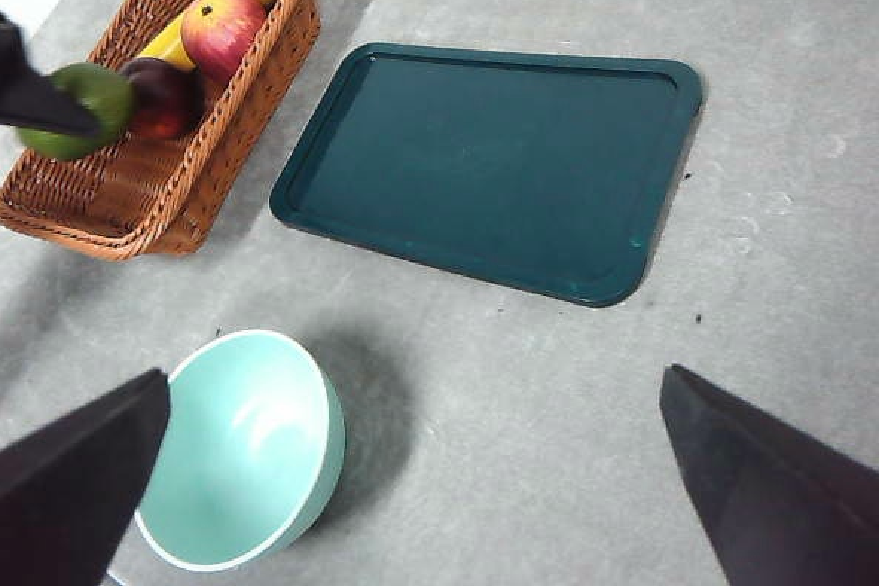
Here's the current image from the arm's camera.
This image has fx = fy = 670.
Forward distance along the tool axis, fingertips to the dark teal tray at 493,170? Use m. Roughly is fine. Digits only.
0.31
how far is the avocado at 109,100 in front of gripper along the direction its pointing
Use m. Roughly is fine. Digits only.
0.37
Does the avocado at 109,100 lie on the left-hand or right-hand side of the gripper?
left
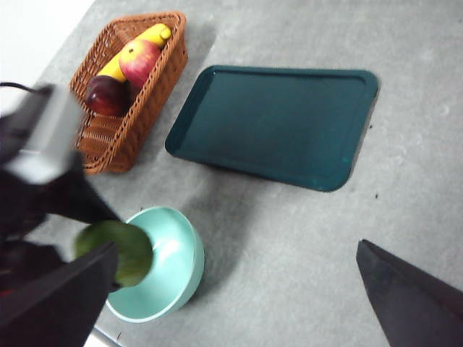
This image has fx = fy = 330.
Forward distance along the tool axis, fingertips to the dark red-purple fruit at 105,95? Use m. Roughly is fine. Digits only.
0.40
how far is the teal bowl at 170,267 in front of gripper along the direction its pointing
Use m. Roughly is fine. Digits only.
0.22
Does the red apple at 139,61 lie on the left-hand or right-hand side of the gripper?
left
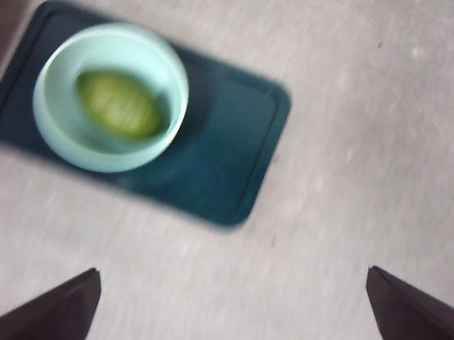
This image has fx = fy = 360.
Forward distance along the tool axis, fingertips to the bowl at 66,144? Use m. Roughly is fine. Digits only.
0.19
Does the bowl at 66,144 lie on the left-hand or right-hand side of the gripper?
left
